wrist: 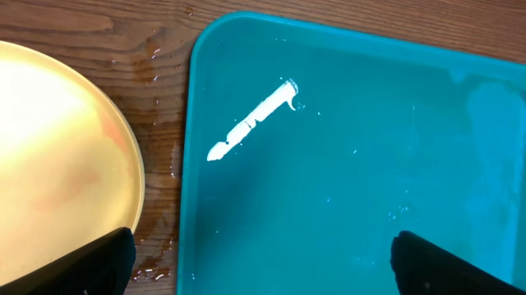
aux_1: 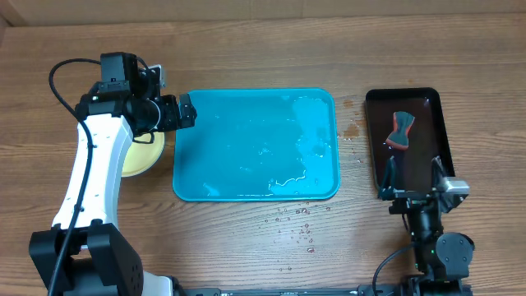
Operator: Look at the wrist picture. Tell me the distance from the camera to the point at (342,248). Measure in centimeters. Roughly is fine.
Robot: 26 cm
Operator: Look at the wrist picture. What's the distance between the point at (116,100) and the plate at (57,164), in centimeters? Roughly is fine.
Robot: 6 cm
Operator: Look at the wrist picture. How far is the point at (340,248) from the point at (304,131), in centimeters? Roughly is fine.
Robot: 12 cm
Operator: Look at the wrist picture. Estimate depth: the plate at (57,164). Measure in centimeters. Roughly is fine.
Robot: 19 cm
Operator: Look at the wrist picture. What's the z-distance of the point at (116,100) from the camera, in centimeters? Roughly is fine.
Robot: 21 cm
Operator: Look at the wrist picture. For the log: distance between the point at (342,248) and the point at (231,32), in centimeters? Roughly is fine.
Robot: 23 cm
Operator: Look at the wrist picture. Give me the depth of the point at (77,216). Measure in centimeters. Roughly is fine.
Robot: 20 cm
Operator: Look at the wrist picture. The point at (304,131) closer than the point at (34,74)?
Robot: nope
